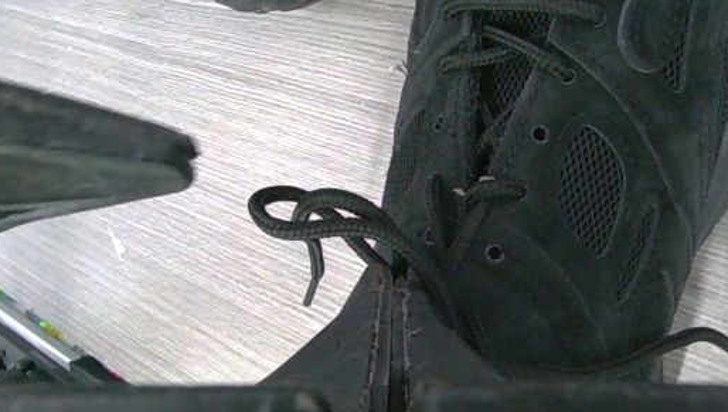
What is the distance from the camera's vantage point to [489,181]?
14.0cm

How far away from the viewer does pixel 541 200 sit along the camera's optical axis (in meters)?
0.14

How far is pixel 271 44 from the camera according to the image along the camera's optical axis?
0.30m

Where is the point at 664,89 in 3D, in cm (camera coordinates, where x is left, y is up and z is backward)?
(-7.3, 2.8, -14.4)

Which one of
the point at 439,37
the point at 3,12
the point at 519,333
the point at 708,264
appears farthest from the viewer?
the point at 3,12

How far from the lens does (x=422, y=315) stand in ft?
0.36

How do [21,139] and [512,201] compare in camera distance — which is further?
[512,201]

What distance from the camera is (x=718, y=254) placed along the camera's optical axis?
0.20m

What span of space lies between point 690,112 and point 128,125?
129 millimetres

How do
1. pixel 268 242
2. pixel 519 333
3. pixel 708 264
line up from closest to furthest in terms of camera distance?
pixel 519 333 < pixel 708 264 < pixel 268 242

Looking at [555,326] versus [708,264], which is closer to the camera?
[555,326]

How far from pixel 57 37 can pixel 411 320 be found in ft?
1.25

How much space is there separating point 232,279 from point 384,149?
0.13m

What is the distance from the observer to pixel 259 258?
1.082ft

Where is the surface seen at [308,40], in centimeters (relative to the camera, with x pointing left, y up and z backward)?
(2.5, 7.5, -28.2)

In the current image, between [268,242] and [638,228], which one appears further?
[268,242]

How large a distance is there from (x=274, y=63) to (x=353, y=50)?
48mm

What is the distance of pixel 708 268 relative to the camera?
0.20 m

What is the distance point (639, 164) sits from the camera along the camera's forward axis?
0.477 feet

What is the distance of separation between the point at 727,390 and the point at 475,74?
5.16 inches

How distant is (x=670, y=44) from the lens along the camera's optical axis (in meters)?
0.14

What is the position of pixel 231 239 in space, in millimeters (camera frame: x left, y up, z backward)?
(72, -19, -340)

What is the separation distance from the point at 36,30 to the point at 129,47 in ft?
0.33
